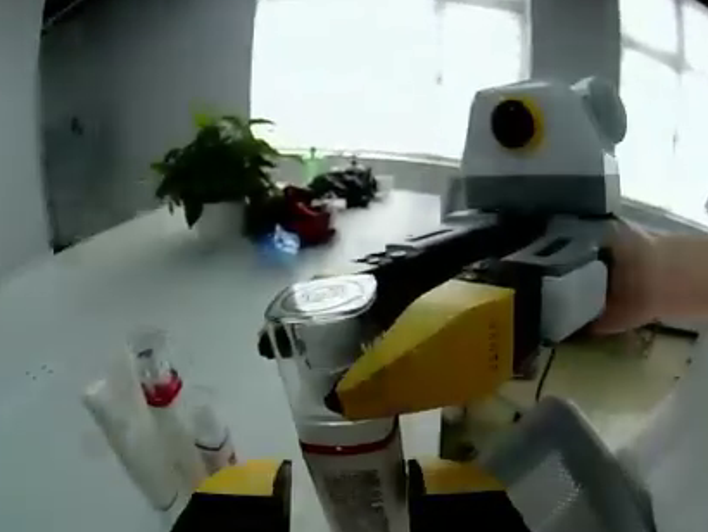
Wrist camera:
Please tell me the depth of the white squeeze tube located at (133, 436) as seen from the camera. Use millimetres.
around 207mm
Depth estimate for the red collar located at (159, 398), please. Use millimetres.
around 252mm
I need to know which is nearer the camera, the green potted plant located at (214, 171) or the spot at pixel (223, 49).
the green potted plant located at (214, 171)
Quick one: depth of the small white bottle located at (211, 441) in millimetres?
around 258mm
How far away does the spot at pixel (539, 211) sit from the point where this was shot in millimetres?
around 149mm
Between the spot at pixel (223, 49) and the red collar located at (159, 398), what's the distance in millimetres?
around 2416mm
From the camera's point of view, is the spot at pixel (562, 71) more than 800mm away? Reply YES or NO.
YES
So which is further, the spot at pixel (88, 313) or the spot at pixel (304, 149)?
the spot at pixel (304, 149)
